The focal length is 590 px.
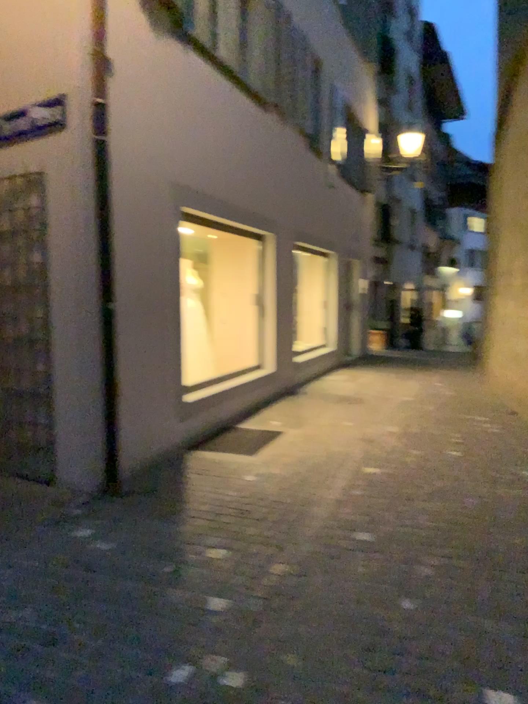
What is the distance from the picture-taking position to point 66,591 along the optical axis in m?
2.58

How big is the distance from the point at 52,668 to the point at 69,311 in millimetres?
2239

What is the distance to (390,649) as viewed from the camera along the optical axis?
2186 millimetres

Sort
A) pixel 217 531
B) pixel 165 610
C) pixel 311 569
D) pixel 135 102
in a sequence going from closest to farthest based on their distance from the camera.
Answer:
pixel 165 610 → pixel 311 569 → pixel 217 531 → pixel 135 102

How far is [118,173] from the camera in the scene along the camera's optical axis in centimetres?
419

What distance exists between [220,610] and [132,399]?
87.1 inches

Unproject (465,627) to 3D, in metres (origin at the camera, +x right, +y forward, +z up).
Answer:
(0.80, 2.31, -1.11)

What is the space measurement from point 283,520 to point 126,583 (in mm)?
1073

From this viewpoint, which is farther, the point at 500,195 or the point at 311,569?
the point at 311,569

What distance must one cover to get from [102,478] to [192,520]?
2.95ft

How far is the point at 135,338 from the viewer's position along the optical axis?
4.45 m

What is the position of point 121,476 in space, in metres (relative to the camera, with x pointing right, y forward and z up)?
(-1.02, 4.23, -0.95)

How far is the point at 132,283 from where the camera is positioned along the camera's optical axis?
174 inches

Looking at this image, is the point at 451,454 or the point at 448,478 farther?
the point at 451,454

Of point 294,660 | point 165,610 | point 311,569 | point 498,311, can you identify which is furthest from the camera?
point 311,569

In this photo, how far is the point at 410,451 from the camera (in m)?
4.73

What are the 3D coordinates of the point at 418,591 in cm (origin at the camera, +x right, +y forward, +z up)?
(68, 259, -109)

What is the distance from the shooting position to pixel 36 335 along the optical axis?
401 cm

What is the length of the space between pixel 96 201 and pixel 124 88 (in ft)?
2.94

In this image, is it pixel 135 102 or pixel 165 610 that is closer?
pixel 165 610

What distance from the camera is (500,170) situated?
1686 mm

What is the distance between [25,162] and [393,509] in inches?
129

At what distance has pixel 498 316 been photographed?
1545 millimetres
